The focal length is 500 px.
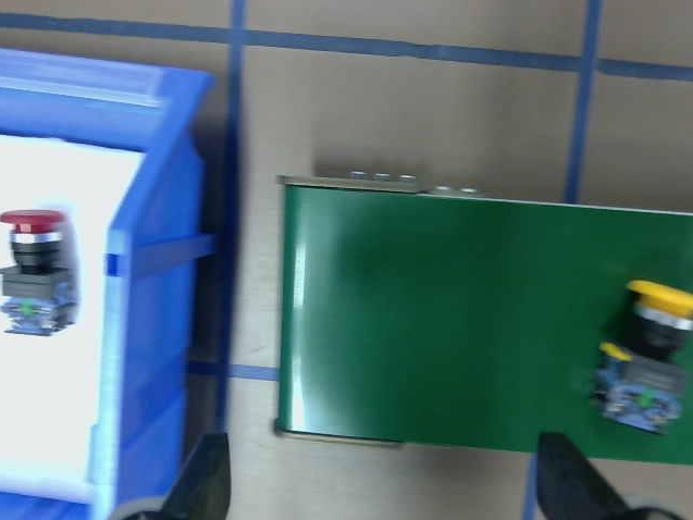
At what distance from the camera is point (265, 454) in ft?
1.28

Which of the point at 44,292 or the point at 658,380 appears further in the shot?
the point at 44,292

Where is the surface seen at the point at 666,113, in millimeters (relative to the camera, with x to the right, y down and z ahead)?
(220, -101, 345)

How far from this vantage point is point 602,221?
0.951 feet

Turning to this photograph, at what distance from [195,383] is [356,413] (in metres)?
0.14

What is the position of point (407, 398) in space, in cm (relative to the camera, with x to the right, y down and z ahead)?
(3.7, 8.5, 30.7)

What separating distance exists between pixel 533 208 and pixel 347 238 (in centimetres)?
10.9

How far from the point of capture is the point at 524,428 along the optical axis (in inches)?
12.06

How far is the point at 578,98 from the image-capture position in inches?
13.62

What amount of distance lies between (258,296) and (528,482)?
0.25 m

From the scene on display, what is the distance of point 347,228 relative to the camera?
296 millimetres

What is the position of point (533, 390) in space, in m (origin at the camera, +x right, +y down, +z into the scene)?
(0.113, 0.079, 0.304)

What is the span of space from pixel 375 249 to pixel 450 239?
0.145ft

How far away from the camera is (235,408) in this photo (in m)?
0.39

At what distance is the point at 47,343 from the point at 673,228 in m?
0.41

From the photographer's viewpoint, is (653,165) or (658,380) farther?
(653,165)

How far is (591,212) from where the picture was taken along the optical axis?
0.29 m

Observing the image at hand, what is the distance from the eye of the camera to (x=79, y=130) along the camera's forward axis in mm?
325

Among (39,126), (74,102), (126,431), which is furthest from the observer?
(39,126)

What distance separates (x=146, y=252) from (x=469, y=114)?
9.11 inches

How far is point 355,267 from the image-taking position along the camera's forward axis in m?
0.30

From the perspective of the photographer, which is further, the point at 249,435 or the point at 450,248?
the point at 249,435

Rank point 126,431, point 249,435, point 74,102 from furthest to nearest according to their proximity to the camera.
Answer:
point 249,435
point 74,102
point 126,431
